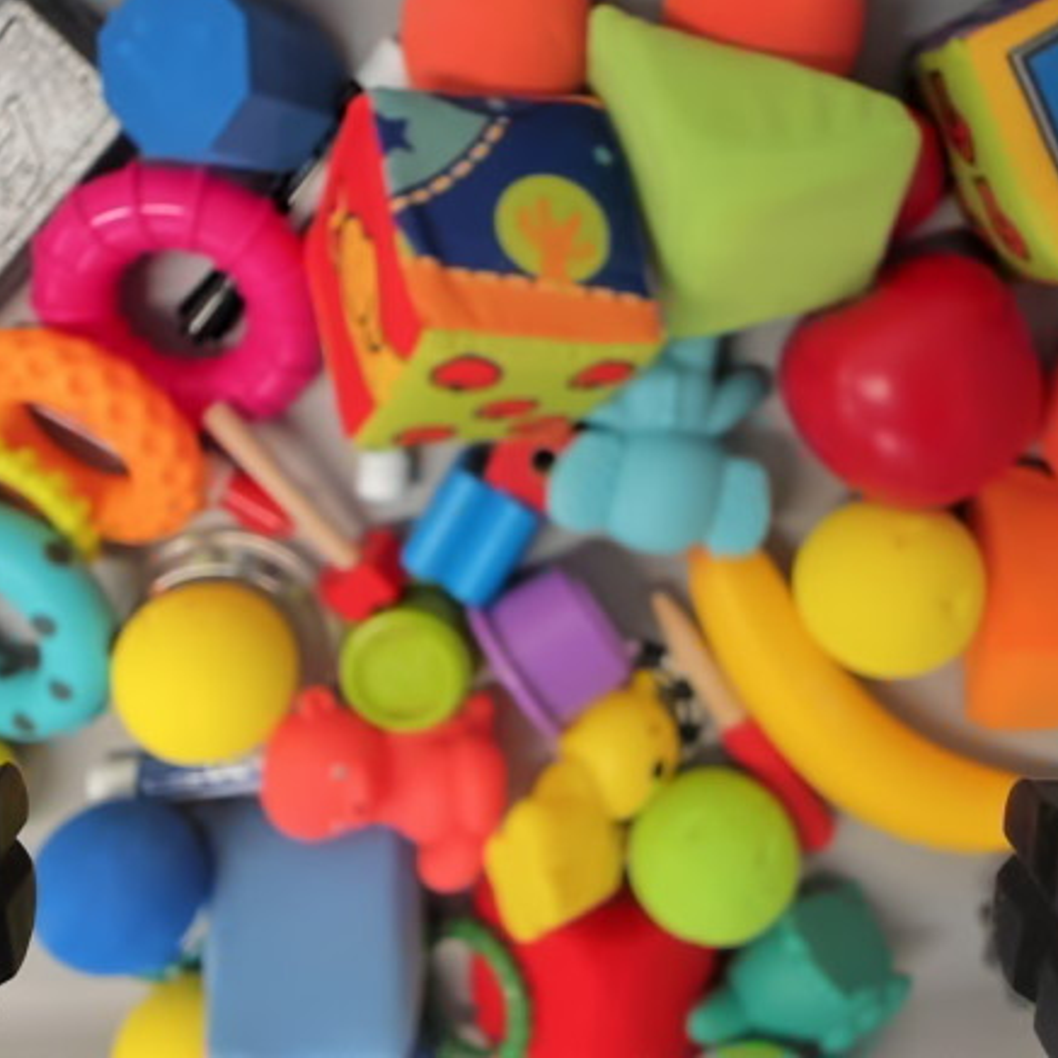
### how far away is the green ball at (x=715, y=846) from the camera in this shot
42.9 centimetres

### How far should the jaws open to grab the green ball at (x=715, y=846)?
5.9 centimetres

